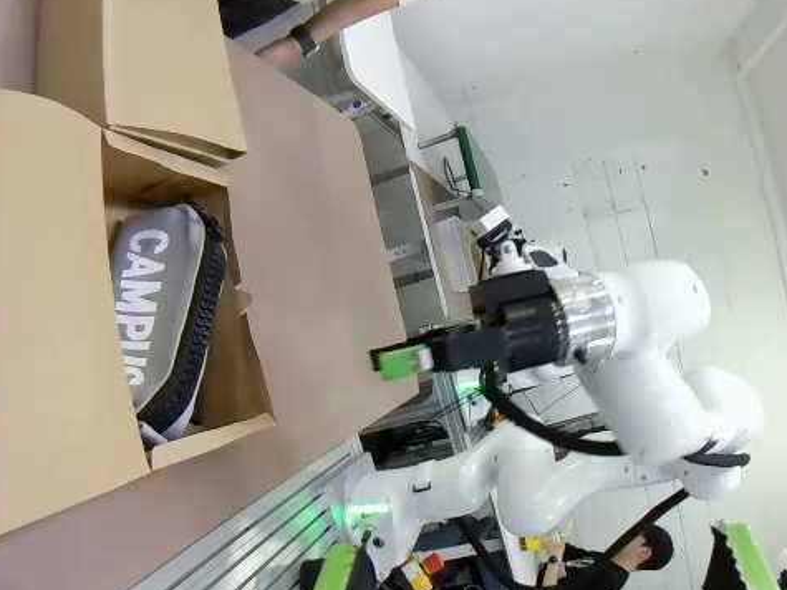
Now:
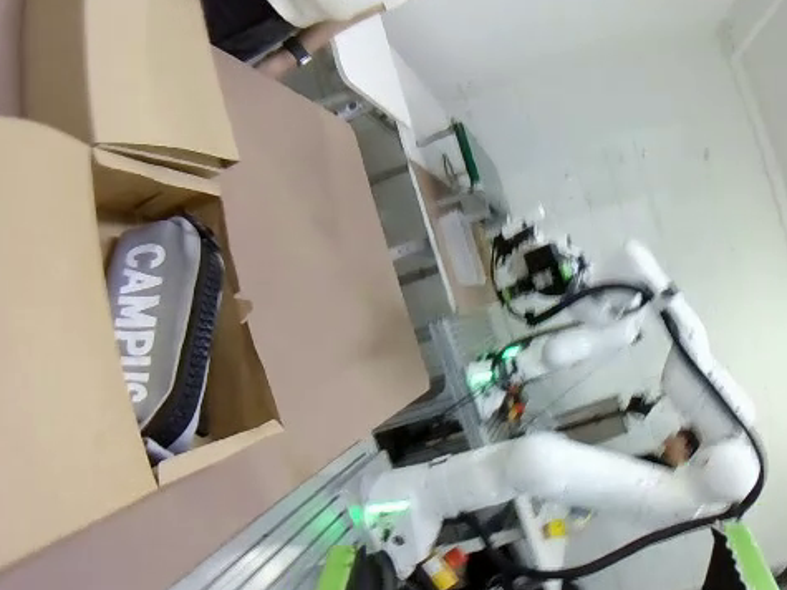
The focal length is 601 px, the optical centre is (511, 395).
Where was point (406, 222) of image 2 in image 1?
[404, 225]
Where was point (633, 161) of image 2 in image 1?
[632, 177]
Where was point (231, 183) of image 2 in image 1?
[237, 174]
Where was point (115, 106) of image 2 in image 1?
[130, 90]
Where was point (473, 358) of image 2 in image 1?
[462, 365]
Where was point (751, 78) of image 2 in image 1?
[755, 102]
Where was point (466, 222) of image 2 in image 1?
[463, 228]
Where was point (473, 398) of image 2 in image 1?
[459, 405]
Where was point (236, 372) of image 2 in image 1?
[230, 362]
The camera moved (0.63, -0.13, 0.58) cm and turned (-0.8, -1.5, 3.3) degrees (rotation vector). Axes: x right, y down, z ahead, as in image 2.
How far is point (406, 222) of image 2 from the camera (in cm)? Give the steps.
Same point in image 1: (404, 225)
Lens distortion: small
Without the rotation = (404, 225) rotated by (0.8, 1.5, -3.3) degrees = (410, 223)
Disparity in x = 410 − 406 = 4 px, too small to triangulate
Estimated depth ≈ 277.4 cm
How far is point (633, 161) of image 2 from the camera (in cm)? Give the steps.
Same point in image 1: (632, 177)
Lens distortion: too large to triangulate
Estimated depth ≈ 314.0 cm
